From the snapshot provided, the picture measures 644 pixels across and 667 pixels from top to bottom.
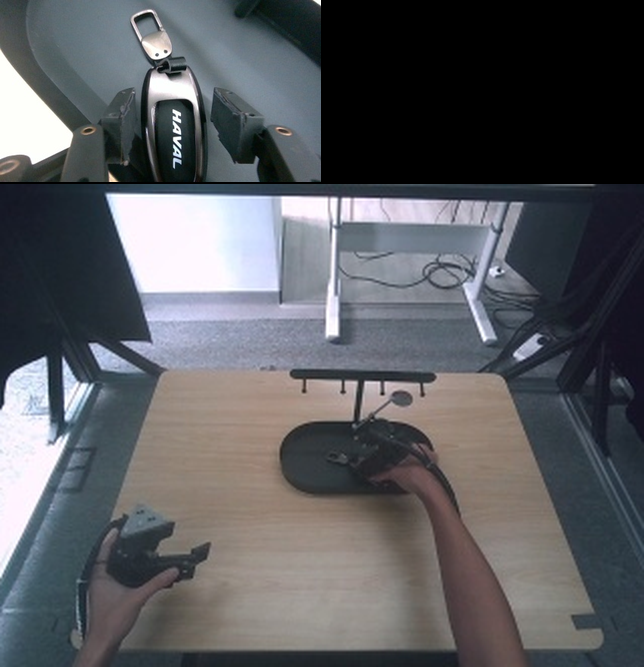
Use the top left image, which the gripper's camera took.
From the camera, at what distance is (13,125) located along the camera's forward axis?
0.395 ft

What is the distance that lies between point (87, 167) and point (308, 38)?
0.503 feet

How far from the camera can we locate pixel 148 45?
0.123 meters

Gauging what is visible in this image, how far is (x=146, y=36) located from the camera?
125 mm

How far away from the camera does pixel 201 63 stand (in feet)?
0.405

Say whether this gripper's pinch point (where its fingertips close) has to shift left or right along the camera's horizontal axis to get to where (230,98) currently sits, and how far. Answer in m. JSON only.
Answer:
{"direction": "right", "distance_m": 0.027}

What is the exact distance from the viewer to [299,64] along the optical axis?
0.121 metres

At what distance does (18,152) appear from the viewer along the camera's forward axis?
118 mm

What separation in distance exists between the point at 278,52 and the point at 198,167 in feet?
0.342

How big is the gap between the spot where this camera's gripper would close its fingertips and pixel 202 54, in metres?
0.043

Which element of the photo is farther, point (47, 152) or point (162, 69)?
point (47, 152)

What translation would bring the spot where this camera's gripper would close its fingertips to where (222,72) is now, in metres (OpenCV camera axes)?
(0.037, -0.020, 0.010)

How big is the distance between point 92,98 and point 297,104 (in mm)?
149

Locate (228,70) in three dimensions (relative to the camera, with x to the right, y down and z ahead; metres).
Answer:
(0.051, -0.015, 0.122)

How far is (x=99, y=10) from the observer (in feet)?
0.434

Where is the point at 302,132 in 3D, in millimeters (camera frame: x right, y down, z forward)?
(99, 29, 114)

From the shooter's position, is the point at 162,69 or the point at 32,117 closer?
the point at 162,69

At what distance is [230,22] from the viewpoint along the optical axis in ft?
0.417

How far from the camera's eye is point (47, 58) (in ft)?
0.419

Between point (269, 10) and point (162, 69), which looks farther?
point (269, 10)

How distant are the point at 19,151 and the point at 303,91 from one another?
20.9cm

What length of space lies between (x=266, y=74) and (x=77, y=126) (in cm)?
14.4

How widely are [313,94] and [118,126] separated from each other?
137 mm

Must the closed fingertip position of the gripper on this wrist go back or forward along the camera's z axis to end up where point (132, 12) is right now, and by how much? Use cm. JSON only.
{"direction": "forward", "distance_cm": 1.9}

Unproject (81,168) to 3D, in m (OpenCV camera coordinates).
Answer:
(-0.024, 0.023, 0.049)
